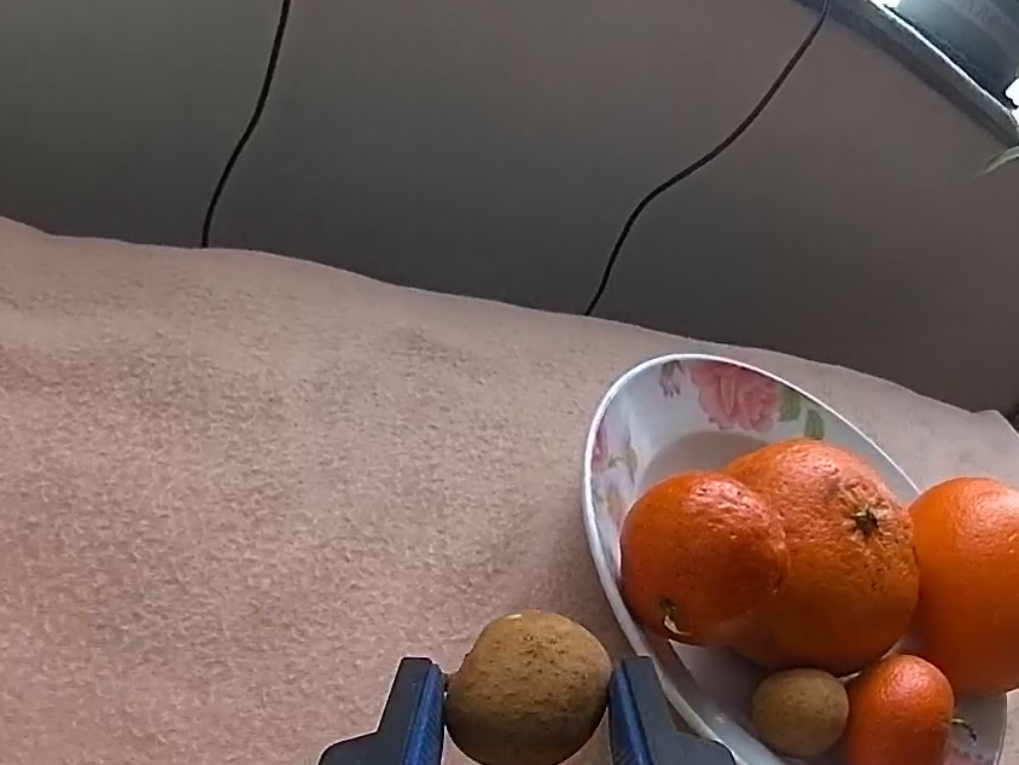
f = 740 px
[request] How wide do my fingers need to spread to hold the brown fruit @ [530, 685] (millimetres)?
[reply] About 24 mm
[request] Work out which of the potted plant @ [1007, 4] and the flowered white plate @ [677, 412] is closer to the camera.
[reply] The flowered white plate
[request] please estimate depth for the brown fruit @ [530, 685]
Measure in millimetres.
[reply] About 115 mm
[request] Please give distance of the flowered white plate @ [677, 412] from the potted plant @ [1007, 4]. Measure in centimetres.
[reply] About 50.8 cm
